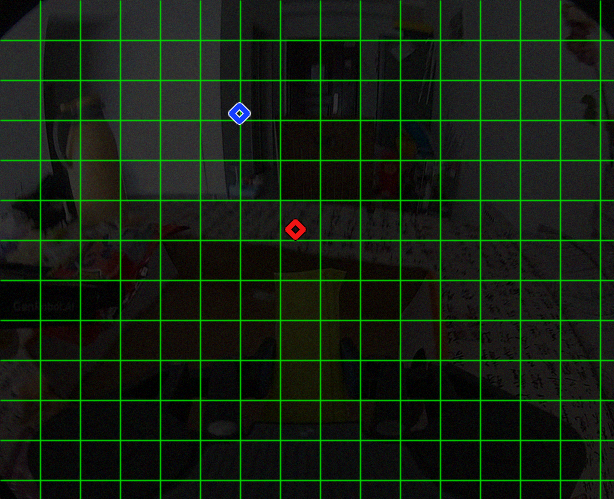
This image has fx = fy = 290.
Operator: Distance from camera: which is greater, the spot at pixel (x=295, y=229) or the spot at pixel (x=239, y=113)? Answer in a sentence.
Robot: Of the spot at pixel (x=295, y=229) and the spot at pixel (x=239, y=113), the one sitting further away is the spot at pixel (x=239, y=113).
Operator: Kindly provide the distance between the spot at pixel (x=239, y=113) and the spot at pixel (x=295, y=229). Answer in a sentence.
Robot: The straight-line distance between the spot at pixel (x=239, y=113) and the spot at pixel (x=295, y=229) is 282.6 cm.
